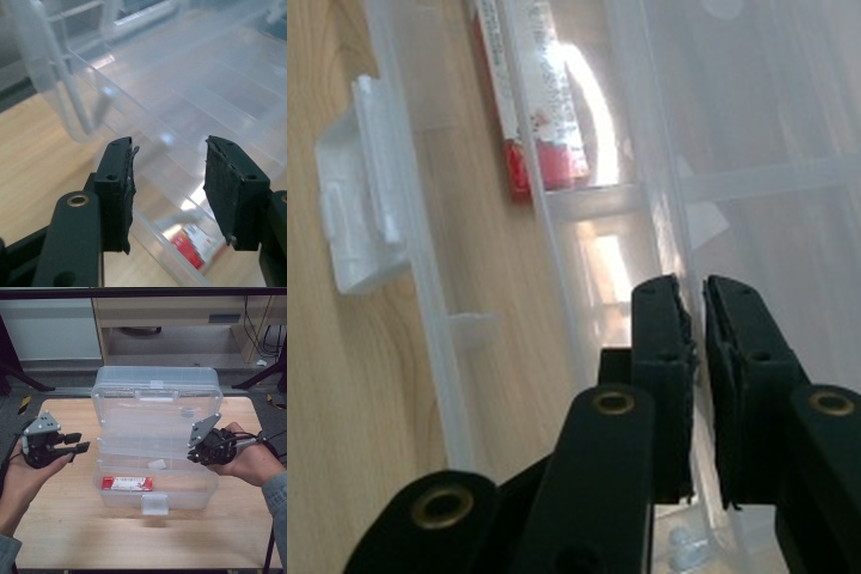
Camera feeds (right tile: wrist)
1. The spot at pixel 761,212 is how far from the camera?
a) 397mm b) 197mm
b)
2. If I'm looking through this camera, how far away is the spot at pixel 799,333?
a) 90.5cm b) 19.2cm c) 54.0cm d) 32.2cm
b)
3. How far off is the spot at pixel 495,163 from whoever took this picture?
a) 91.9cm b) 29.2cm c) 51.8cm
b)
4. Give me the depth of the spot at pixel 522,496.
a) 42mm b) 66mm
b)
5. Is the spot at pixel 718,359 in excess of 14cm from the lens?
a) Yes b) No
b)
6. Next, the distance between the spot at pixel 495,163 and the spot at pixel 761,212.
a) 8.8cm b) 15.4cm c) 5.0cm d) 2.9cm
b)
